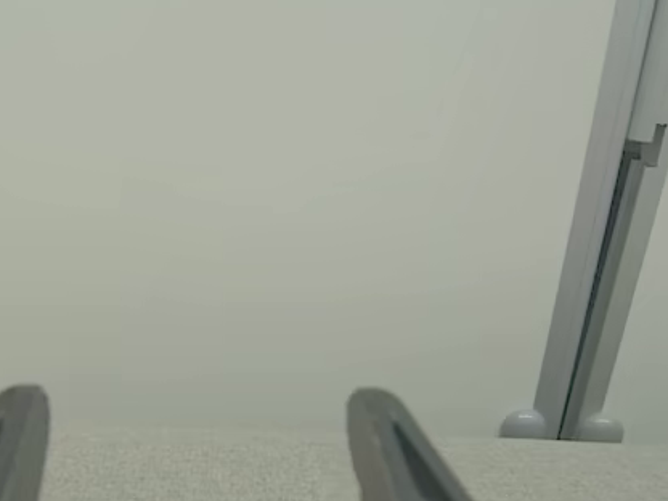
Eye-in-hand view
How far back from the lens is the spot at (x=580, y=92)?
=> 0.67 m
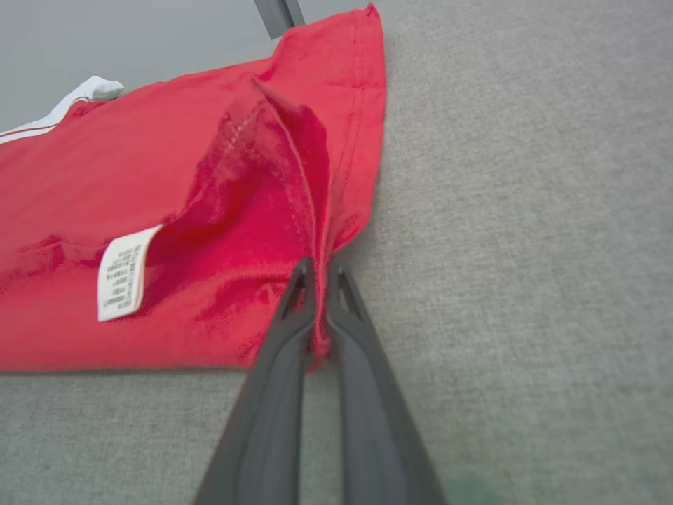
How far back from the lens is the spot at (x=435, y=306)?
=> 0.11 m
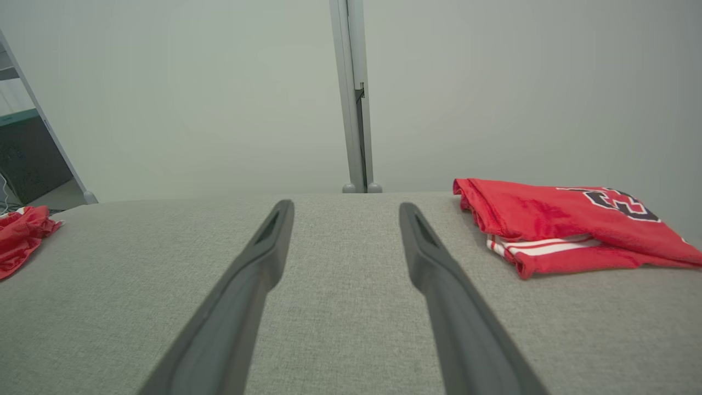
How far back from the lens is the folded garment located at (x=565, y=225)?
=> 0.26 m
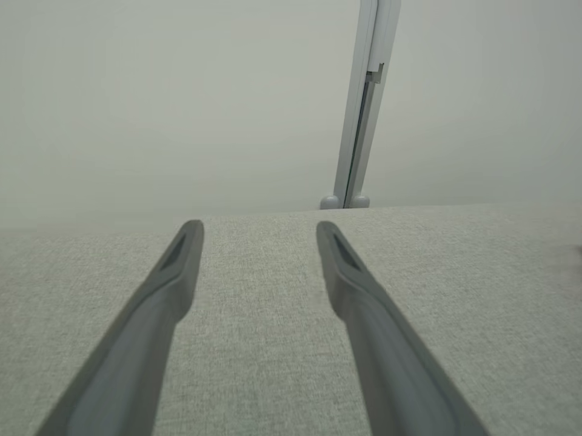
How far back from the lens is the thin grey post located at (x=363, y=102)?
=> 0.58 m
